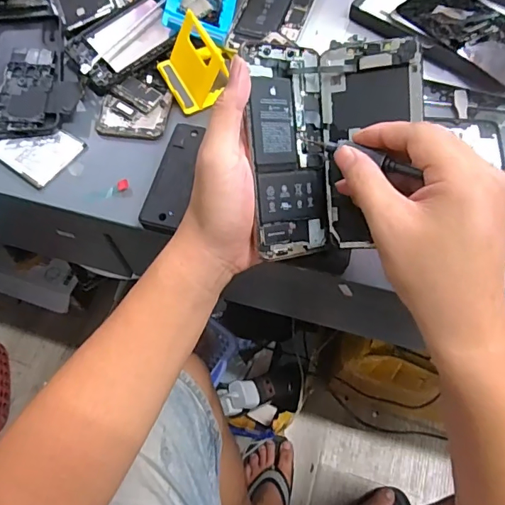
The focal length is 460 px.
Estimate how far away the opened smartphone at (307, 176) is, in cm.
34.9
